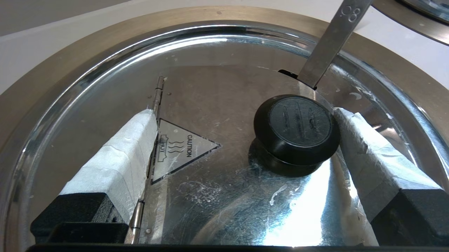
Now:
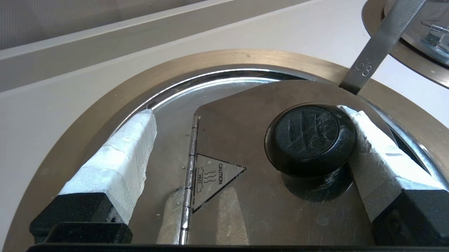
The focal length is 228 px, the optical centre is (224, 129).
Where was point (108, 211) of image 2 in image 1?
on the gripper
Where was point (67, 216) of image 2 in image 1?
on the gripper
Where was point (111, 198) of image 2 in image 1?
on the gripper
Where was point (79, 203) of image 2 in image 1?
on the gripper
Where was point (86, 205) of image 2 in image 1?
on the gripper
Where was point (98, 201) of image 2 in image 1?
on the gripper
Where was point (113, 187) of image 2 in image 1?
on the gripper
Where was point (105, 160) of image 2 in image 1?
on the gripper
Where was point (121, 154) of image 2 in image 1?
on the gripper
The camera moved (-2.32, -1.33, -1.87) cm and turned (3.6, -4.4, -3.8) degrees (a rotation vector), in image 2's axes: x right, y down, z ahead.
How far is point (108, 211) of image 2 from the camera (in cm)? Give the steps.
Match in image 1: it moves with the camera, so can't triangulate
Estimated depth ≈ 7.6 cm
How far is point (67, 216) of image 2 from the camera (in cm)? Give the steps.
Match in image 1: it moves with the camera, so can't triangulate
Estimated depth ≈ 6.8 cm
